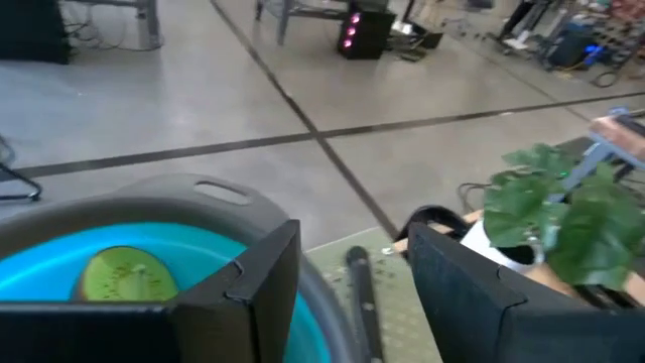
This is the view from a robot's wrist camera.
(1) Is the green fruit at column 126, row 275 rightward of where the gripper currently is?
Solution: Nope.
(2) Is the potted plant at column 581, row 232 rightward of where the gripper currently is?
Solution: Yep.
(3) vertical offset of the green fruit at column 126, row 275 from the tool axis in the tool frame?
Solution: It's 4.5 centimetres down.
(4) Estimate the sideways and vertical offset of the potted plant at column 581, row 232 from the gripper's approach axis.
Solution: You'd move 26.4 centimetres right and 11.1 centimetres down.
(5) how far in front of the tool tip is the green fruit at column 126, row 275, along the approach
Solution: Around 4.3 centimetres forward.
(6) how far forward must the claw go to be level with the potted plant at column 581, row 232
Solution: It's 21.2 centimetres.
